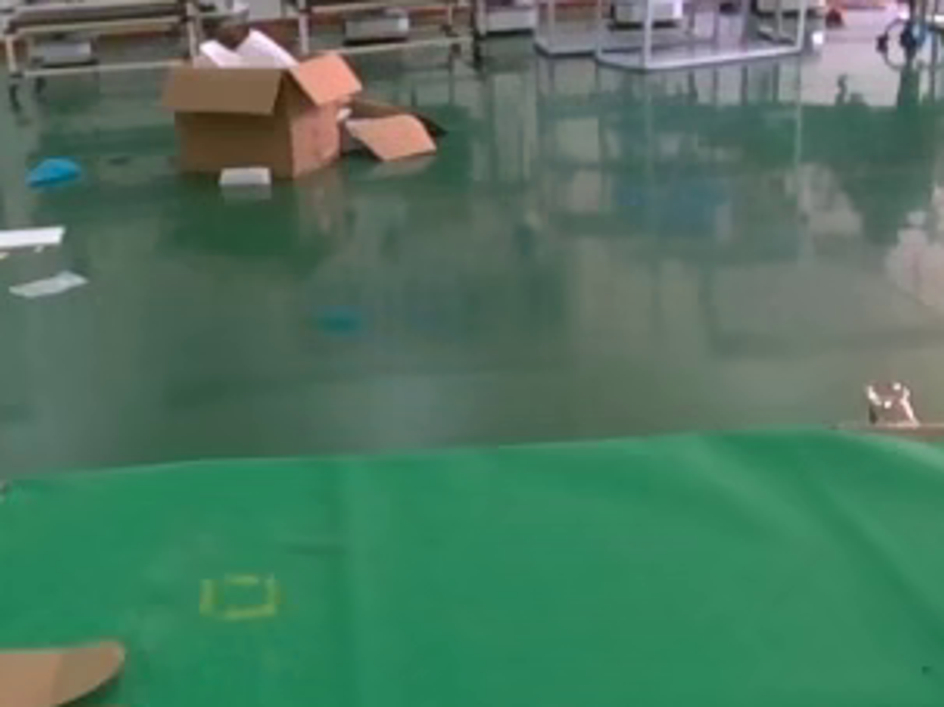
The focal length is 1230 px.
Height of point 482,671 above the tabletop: 0 millimetres
